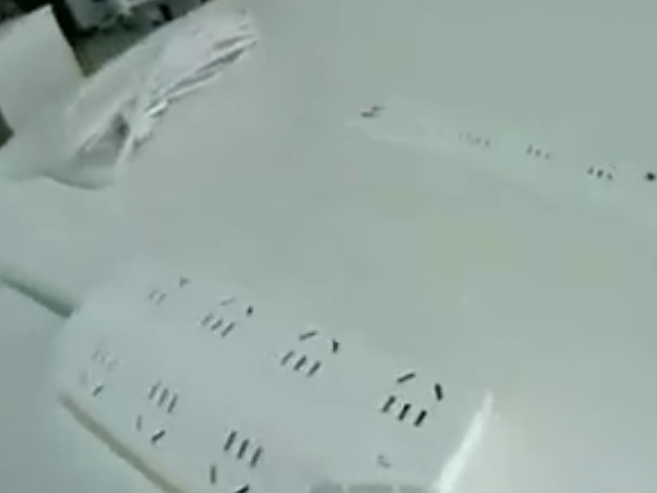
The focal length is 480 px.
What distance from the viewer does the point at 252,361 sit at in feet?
0.675

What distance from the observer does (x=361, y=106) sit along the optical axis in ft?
1.208

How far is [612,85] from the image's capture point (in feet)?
1.128

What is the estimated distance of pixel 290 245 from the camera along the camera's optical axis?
0.276 metres

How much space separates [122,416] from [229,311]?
72mm

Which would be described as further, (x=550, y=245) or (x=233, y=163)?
(x=233, y=163)

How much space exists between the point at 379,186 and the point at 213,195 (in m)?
0.115

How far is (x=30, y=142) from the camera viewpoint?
51.3cm

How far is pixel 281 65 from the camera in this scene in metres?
0.455

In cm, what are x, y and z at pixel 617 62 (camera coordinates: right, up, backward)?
(26.1, 18.9, -37.3)

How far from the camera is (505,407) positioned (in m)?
0.185

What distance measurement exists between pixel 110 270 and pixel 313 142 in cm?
16.6

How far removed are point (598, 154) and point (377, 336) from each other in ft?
0.659

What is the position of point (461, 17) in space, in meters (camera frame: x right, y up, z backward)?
(0.138, 0.261, -0.478)

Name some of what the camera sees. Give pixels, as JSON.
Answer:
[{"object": "strip", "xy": [249, 400]}]

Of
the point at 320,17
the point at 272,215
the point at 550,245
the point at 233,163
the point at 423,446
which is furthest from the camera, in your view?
the point at 320,17

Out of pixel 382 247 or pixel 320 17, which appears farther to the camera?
pixel 320 17

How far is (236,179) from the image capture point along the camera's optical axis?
0.334m
